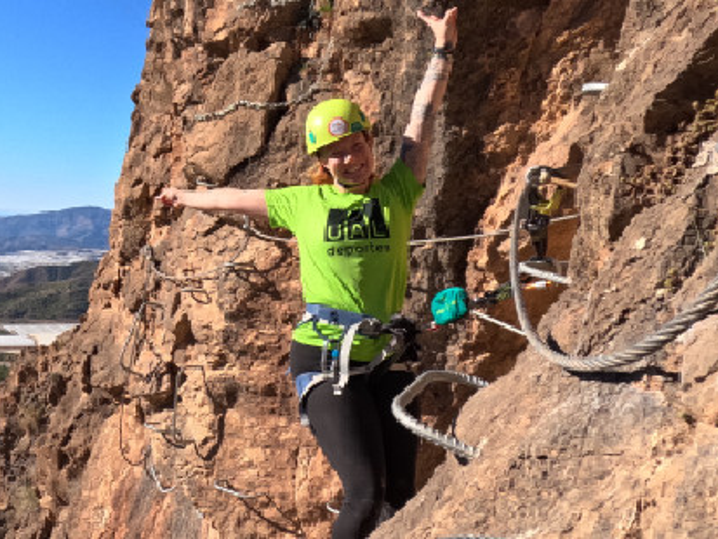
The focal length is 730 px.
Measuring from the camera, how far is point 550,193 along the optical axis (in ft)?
13.4

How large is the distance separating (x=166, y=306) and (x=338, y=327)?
4924 mm

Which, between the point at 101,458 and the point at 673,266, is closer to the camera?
the point at 673,266

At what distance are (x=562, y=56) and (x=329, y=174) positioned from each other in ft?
9.50

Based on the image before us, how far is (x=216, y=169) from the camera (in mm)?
7235

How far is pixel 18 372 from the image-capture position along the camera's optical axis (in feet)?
49.6

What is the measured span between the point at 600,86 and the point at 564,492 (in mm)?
2481

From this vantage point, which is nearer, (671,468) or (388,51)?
(671,468)

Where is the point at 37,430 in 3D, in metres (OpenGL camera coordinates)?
(-6.13, -3.09, -13.10)

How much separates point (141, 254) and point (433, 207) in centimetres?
429

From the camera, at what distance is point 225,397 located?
689cm

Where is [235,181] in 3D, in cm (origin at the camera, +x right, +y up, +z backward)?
(-122, 87, -705)

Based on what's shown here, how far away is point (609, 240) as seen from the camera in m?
3.30

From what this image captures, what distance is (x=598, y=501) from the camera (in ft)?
7.19

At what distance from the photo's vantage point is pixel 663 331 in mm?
2056

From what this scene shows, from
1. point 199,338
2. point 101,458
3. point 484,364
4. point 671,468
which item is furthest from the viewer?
point 101,458

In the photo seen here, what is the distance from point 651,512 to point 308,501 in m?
4.69

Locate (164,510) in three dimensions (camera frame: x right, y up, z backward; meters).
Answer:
(-2.09, -2.59, -7.58)

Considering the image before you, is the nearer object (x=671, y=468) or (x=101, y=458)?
(x=671, y=468)

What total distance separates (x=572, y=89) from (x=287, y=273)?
279 cm

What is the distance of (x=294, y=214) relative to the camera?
3518mm

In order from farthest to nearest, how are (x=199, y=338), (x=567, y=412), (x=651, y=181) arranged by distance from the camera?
(x=199, y=338) → (x=651, y=181) → (x=567, y=412)

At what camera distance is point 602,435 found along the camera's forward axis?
7.65 ft
